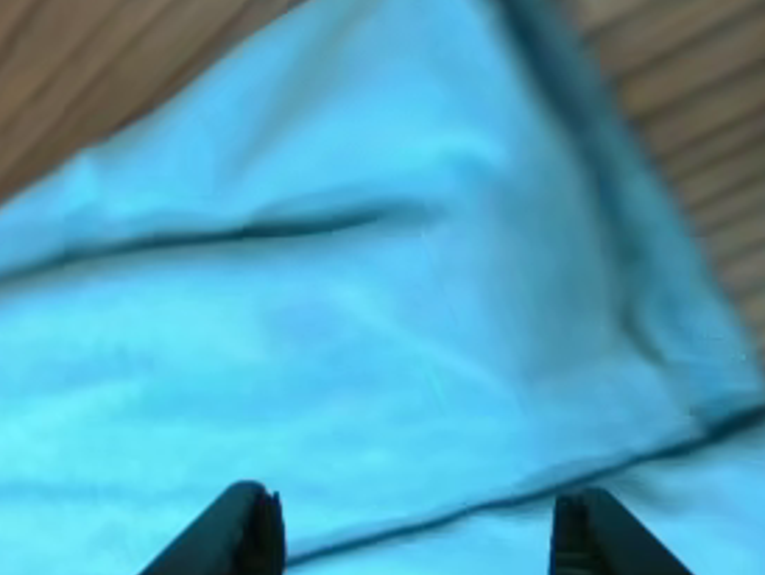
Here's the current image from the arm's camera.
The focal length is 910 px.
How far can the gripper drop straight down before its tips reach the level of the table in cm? 9.0
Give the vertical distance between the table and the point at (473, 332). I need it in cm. 0.0
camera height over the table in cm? 15.9
